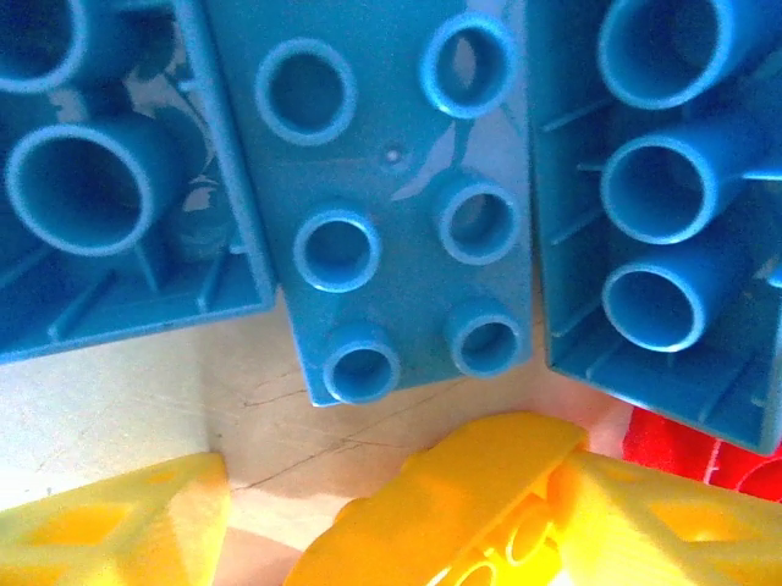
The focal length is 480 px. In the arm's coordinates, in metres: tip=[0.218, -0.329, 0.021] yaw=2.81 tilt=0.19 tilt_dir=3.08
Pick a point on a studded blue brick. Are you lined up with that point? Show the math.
Studded blue brick: pixel (403, 208)
Spot straight below the gripper: (388, 475)
Gap right in the picture ≈ -0.002 m
Gap up in the picture ≈ 0.057 m
Picture right, in the arm's axes = (cos(yaw), sin(yaw)) = (cos(2.81), sin(2.81)) = (-0.946, 0.326)
Picture up, in the arm's axes = (-sin(yaw), cos(yaw)) = (-0.326, -0.946)
Move = gap right · picture right + gap up · picture up = -0.002 · (-0.946, 0.326) + 0.057 · (-0.326, -0.946) = (-0.017, -0.055) m
Goal = tip + move = (0.218, -0.329) + (-0.017, -0.055) = (0.201, -0.384) m
Length of the move = √((-0.017)² + (-0.055)²) = 0.058 m
Lined up (within 0.02 m)? 0.058 ≥ 0.02, so no
